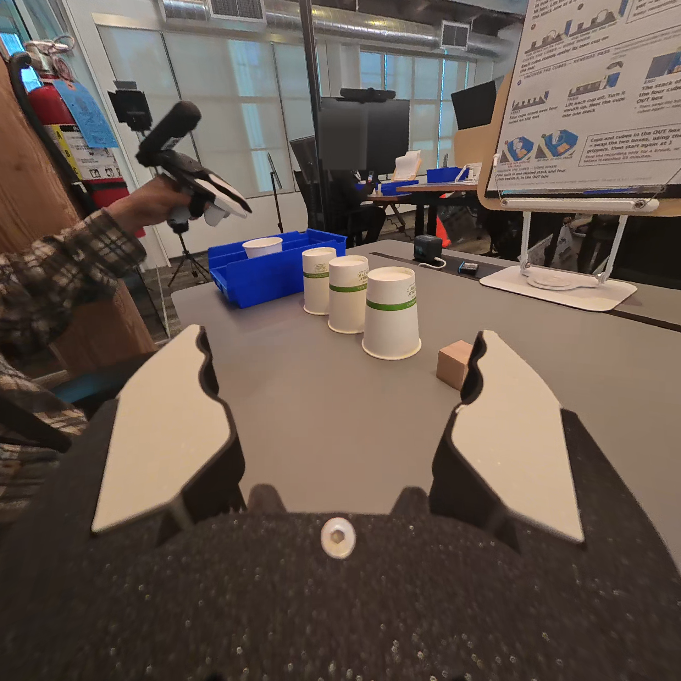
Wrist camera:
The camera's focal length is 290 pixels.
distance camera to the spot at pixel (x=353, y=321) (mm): 468
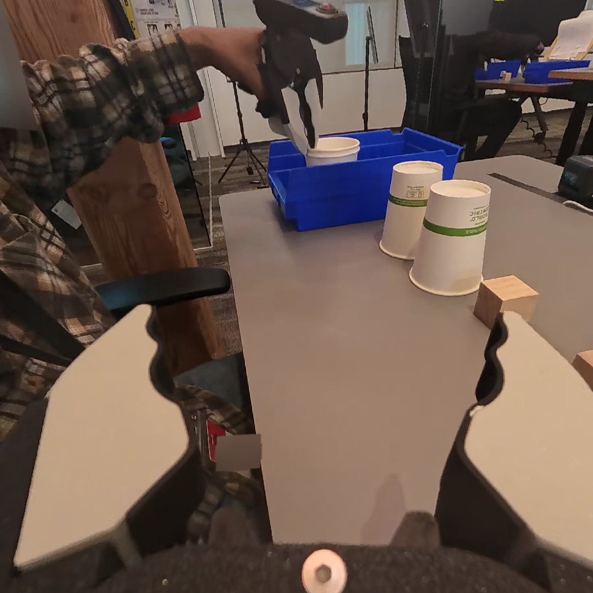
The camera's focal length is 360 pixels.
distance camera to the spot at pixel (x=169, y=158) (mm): 2386
